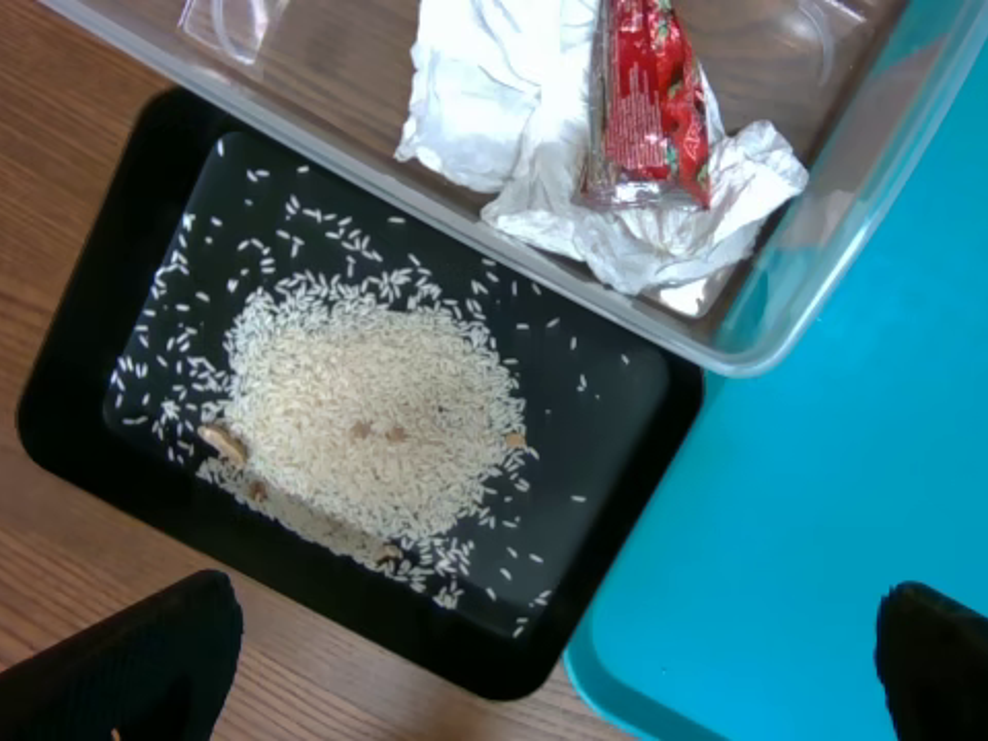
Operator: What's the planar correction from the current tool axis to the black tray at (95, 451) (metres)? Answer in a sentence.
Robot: In the end effector's frame, pointing the fingers straight at the black tray at (95, 451) calls for a shift of 0.229 metres left and 0.106 metres down.
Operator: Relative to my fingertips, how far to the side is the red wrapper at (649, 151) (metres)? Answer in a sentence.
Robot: With respect to the gripper tips, the lateral displacement of the red wrapper at (649, 151) is 0.035 metres right.
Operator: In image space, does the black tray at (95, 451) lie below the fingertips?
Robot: No.
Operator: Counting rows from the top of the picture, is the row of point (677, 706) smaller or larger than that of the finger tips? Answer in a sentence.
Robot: The row number is larger for point (677, 706).
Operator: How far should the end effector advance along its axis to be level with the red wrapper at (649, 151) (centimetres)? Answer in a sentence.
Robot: In the pointing direction, the distance still to close between the jaws and the red wrapper at (649, 151) is 20.3 centimetres.
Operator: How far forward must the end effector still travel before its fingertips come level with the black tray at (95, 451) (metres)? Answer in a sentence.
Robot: The black tray at (95, 451) lies ahead of the gripper tips, along the gripper axis, by 0.204 metres.
